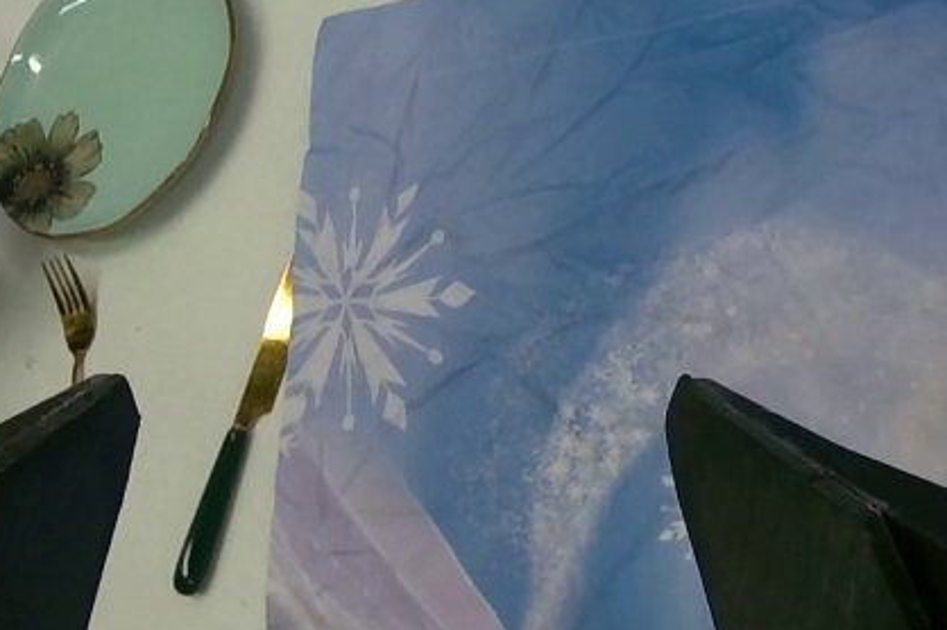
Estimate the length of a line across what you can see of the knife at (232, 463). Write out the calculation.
Physical span ≈ 15.0 cm
Opposite edges: (184, 594), (292, 301)
Span in pixels = √((292 − 184)² + (594 − 301)²) = 312 px
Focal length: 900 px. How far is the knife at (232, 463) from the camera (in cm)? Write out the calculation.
Distance from the camera = focal length × physical span / span in pixels = 900 × 15.0 / 312 = 43.3 cm
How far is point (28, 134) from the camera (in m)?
0.581
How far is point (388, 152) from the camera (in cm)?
44.8
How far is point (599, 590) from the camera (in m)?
0.341
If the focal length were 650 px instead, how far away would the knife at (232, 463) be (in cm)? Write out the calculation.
Distance from the camera = focal length × physical span / span in pixels = 650 × 15.0 / 312 = 31.2 cm
